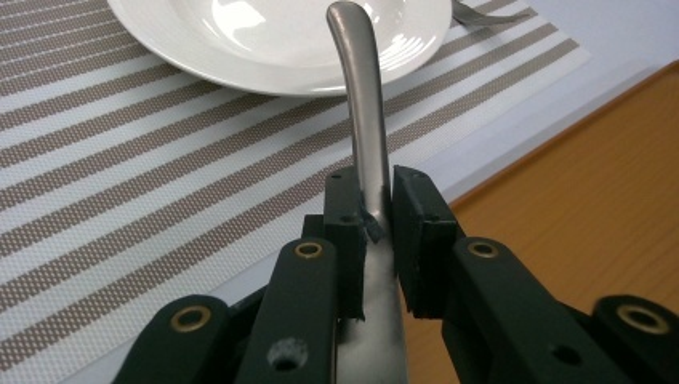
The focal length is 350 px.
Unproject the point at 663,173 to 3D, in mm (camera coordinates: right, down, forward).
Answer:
(216, -12, 230)

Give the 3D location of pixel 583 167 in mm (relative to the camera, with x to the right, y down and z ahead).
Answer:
(156, -16, 221)

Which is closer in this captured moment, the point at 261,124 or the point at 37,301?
the point at 37,301

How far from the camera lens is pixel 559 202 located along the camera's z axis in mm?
204

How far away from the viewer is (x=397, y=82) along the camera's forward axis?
23.7cm

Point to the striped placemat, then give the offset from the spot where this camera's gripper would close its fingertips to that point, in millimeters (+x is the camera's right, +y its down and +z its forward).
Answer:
(120, 160), offset (-122, -18, 65)

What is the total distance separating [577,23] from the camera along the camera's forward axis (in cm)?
31.3

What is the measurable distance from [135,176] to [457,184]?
0.574ft

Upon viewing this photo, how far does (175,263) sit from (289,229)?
54mm

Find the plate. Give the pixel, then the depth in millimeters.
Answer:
(265,40), 227 millimeters

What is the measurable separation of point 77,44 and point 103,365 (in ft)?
0.610

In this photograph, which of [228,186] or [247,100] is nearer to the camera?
[228,186]

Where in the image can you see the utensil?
(357, 103)

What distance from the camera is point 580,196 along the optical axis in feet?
0.687

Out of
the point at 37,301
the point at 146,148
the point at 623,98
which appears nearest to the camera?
the point at 37,301

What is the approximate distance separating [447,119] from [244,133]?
130 millimetres

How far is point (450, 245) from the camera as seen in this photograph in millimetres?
74

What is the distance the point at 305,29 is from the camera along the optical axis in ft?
0.787

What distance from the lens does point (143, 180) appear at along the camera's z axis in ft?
0.572

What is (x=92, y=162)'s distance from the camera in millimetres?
174
